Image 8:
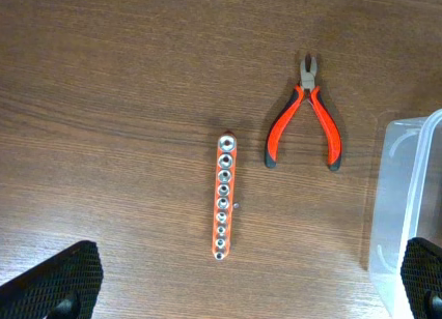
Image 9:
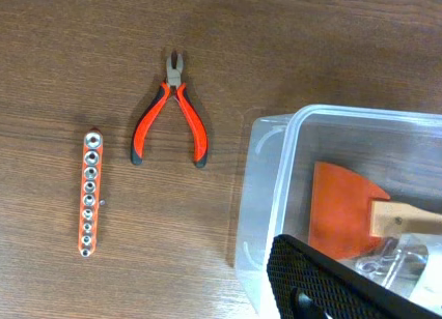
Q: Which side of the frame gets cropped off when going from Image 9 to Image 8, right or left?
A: right
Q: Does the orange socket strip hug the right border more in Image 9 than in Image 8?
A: no
